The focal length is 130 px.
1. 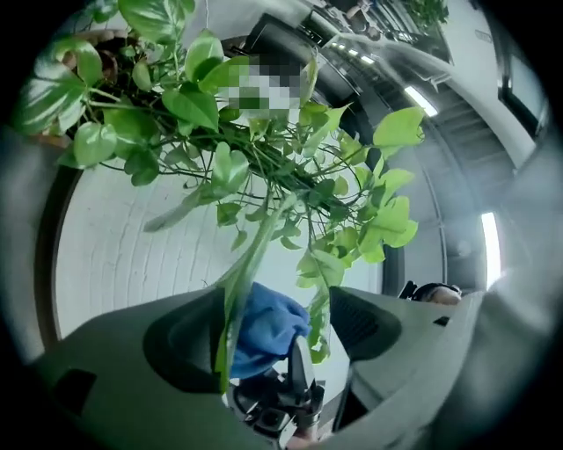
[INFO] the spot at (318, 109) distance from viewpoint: 15.5 inches.
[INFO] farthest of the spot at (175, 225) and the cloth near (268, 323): The spot at (175, 225).
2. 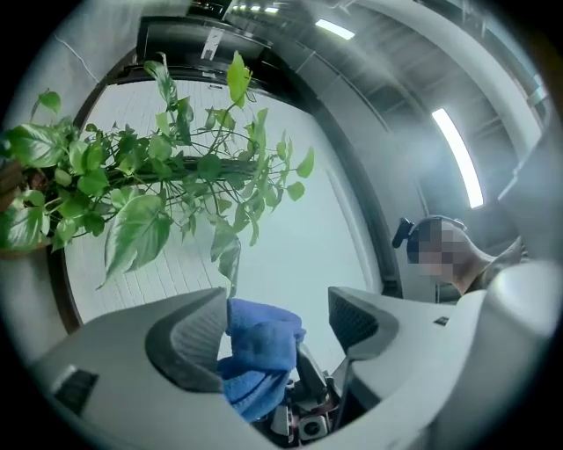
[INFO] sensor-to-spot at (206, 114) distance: 37.1 inches.
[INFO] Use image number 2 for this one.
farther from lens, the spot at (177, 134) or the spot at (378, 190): The spot at (378, 190).
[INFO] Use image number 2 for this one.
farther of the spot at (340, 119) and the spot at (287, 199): The spot at (340, 119).
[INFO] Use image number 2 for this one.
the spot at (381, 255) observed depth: 75.7 inches.
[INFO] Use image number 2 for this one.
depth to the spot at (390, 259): 71.3 inches.
